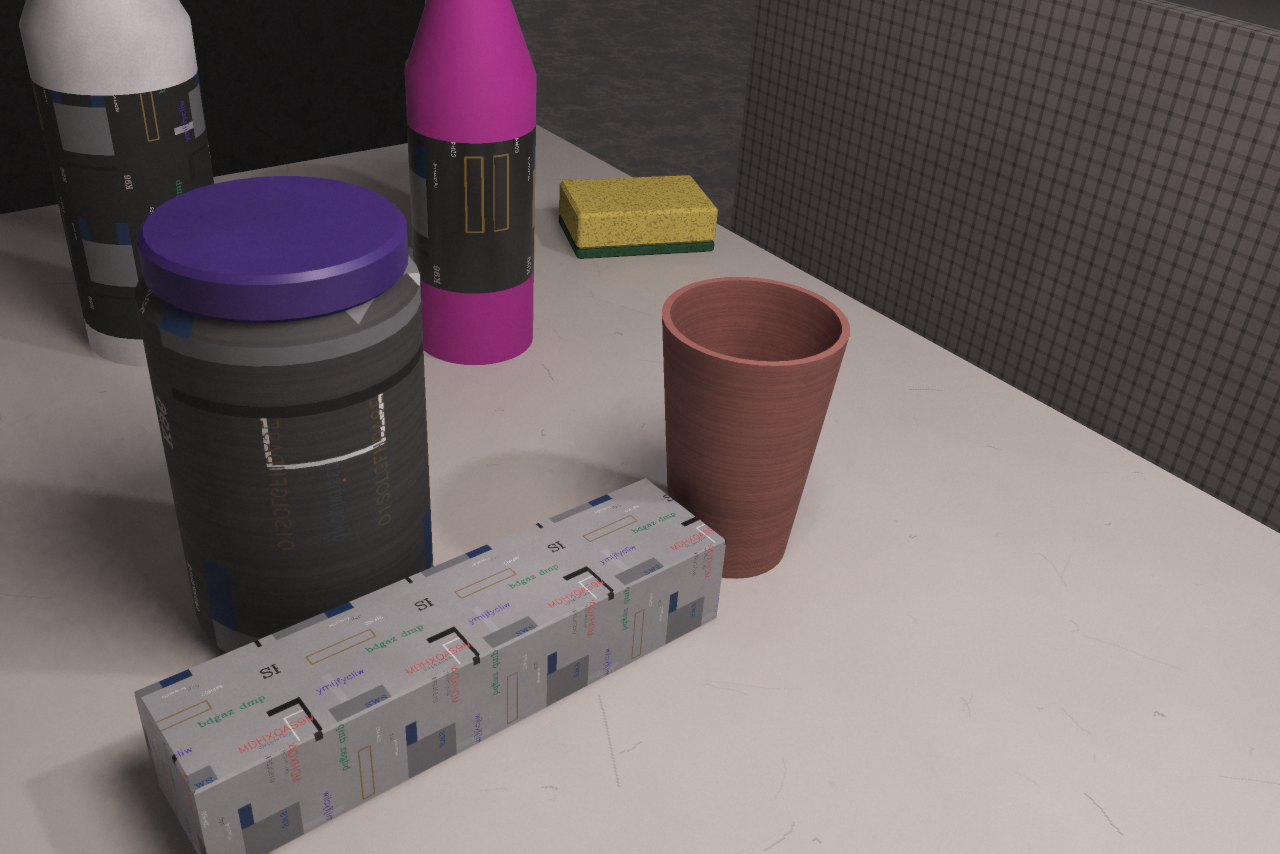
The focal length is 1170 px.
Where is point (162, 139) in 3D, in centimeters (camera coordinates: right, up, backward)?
(-21.1, 12.7, -51.7)

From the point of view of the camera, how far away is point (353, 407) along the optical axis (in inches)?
13.91

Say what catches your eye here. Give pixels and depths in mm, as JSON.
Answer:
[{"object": "jar", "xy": [287, 396], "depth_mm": 341}, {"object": "sponge", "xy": [636, 216], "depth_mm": 694}]

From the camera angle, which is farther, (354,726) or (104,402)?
(104,402)

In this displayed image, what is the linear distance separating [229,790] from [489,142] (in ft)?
1.02

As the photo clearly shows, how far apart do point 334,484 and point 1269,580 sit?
376 mm

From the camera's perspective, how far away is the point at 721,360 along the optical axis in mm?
400

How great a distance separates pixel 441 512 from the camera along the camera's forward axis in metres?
0.49

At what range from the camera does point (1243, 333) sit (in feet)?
2.42

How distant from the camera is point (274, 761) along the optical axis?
32.8 cm

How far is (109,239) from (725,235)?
14.35 inches

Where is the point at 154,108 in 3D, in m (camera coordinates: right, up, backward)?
(-0.211, 0.138, -0.509)

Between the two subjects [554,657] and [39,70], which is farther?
[39,70]

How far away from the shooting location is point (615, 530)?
0.42 meters

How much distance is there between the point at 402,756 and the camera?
1.188 ft

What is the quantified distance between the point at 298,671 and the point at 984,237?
0.67 m

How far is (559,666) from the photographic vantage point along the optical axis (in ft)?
1.29

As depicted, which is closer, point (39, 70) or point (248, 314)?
point (248, 314)
